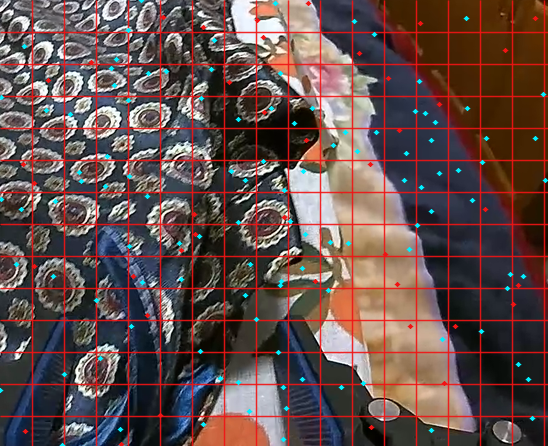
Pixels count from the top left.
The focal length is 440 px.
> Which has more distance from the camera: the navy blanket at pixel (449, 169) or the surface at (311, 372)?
The navy blanket at pixel (449, 169).
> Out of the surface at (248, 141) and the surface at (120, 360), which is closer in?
The surface at (120, 360).
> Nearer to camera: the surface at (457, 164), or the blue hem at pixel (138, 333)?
The blue hem at pixel (138, 333).
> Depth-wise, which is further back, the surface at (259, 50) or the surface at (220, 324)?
The surface at (259, 50).
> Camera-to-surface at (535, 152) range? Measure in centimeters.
Approximately 106.2 centimeters.
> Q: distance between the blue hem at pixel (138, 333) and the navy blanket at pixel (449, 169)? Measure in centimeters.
Approximately 58.1 centimeters.
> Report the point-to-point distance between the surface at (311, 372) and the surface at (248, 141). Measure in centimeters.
Approximately 7.9 centimeters.
